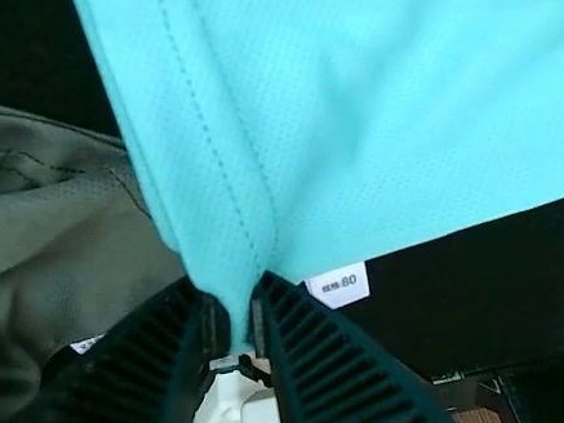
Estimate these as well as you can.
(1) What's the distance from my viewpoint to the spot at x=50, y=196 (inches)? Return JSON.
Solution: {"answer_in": 6.2}
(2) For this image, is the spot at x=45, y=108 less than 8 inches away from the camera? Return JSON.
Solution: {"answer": true}
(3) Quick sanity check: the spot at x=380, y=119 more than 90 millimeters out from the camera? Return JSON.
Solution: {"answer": true}
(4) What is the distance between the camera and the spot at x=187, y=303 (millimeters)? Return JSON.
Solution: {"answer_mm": 119}
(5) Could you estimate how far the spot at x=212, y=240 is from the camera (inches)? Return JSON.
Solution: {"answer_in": 5.2}
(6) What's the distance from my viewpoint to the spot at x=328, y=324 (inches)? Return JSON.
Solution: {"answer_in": 4.3}
